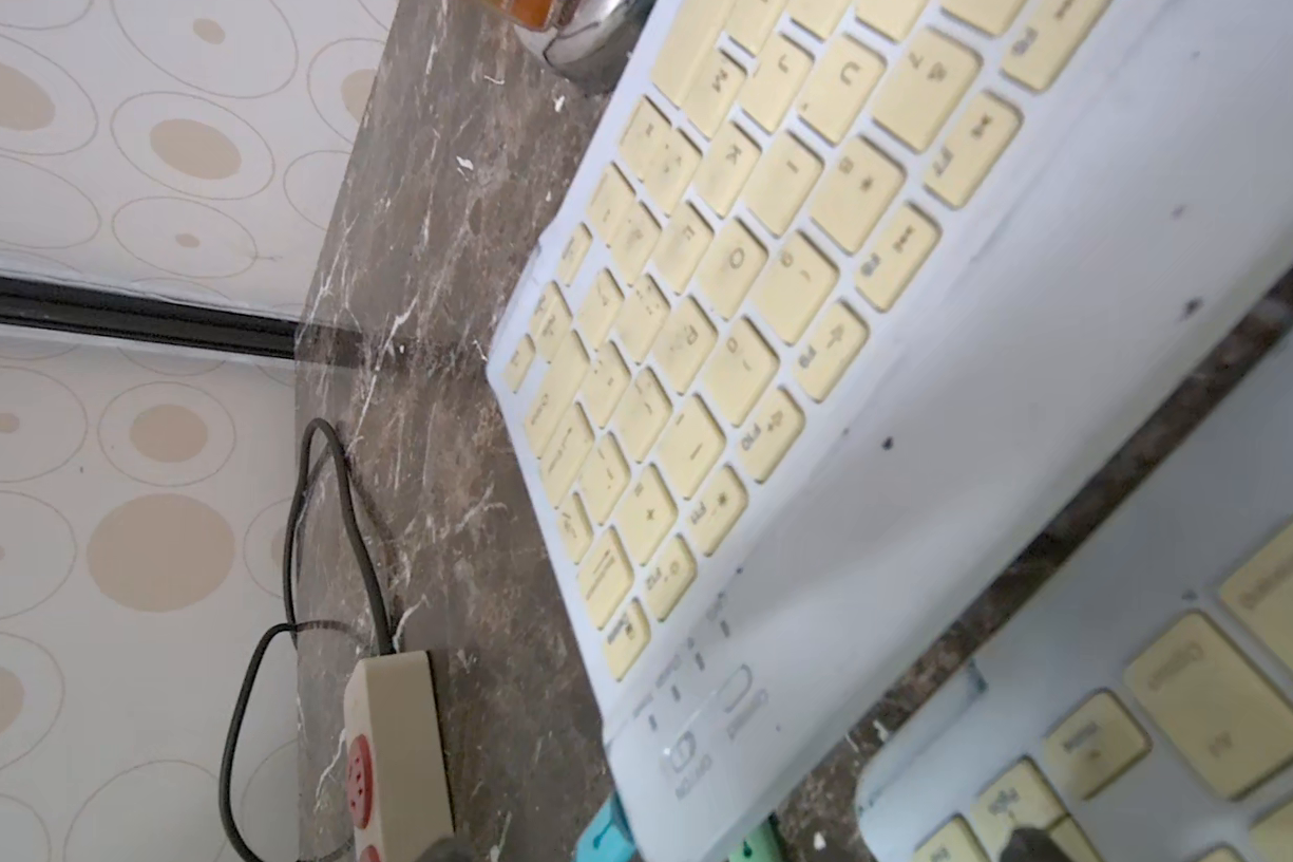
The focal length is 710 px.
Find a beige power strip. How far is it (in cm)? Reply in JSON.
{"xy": [400, 806], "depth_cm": 29.9}
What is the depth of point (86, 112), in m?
0.52
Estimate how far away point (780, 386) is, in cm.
11.9
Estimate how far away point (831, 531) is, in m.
0.10
